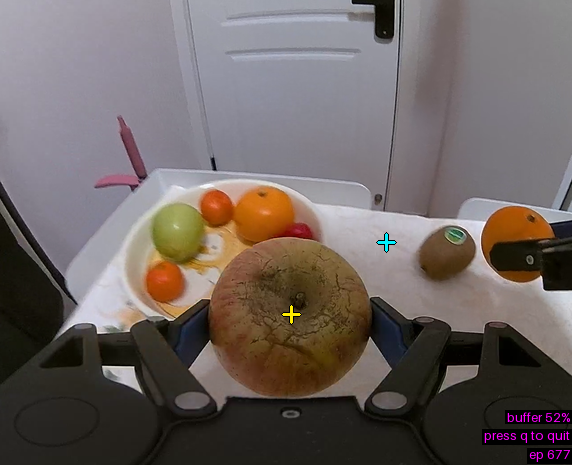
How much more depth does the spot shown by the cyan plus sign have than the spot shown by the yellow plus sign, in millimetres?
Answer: 214
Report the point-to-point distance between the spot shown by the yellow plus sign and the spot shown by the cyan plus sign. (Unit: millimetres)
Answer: 237
